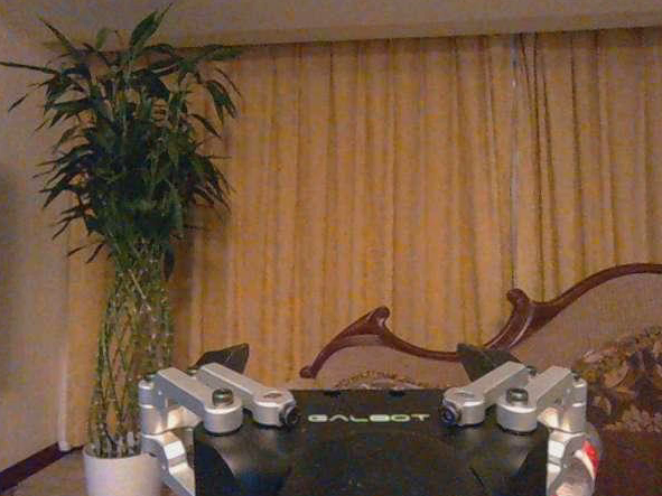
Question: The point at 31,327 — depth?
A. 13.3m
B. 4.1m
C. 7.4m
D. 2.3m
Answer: D.

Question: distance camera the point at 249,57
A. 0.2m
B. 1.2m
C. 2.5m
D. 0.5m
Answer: C.

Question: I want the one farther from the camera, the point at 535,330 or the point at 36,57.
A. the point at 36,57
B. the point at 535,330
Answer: A.

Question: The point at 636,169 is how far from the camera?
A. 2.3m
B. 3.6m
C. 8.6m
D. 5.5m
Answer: A.

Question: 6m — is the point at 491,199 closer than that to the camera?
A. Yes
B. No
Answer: A.

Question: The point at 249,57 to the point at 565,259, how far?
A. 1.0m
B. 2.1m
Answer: B.

